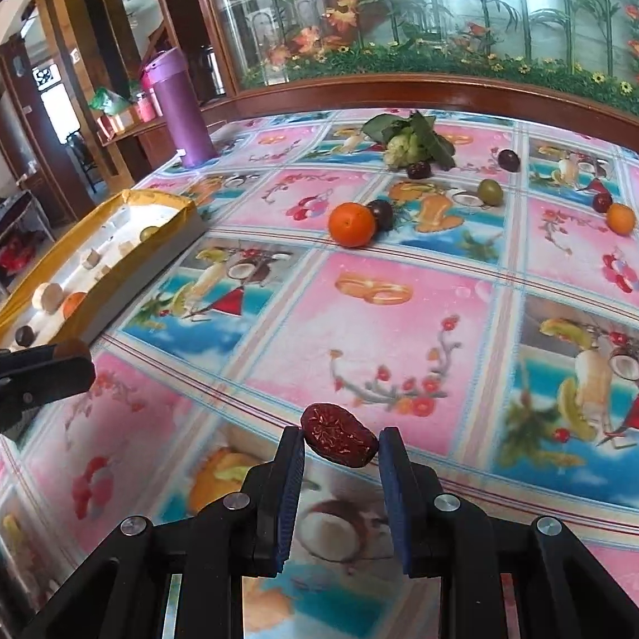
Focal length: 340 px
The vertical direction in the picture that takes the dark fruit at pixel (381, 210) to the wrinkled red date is down.
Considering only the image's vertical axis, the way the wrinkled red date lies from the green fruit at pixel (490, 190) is down.
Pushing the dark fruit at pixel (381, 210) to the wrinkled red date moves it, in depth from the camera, closer
